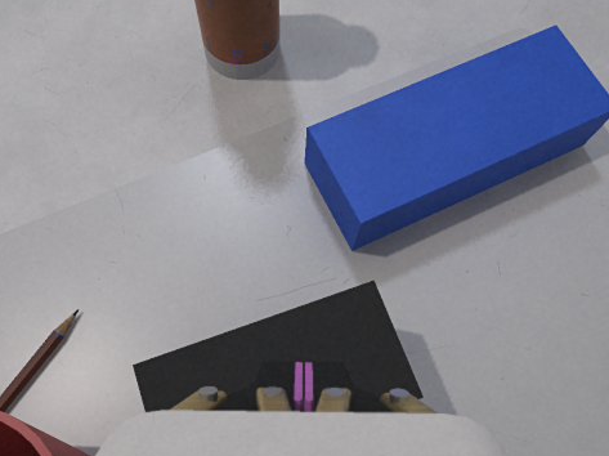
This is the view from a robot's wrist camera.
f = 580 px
The camera's distance to the pencil seen at (x=32, y=365) comes out to 29 cm.
From where the picture was taken, pixel (x=578, y=120) is about 31 cm away.
Seen from the camera, pixel (x=129, y=351) lies at a depth of 30 cm.
The bottle seen at (x=237, y=7) lies at roughly 31 cm from the camera.
Of pixel (x=135, y=293) and the block seen at (x=287, y=338), the one in front from the camera's view is the block seen at (x=287, y=338).
Comparing how far pixel (x=139, y=52) and pixel (x=362, y=291) are from the camera, the farther is pixel (x=139, y=52).
The estimated distance from the bottle seen at (x=237, y=7) to pixel (x=578, y=120) is 19 cm.
The depth at pixel (x=525, y=362) is 31 cm.
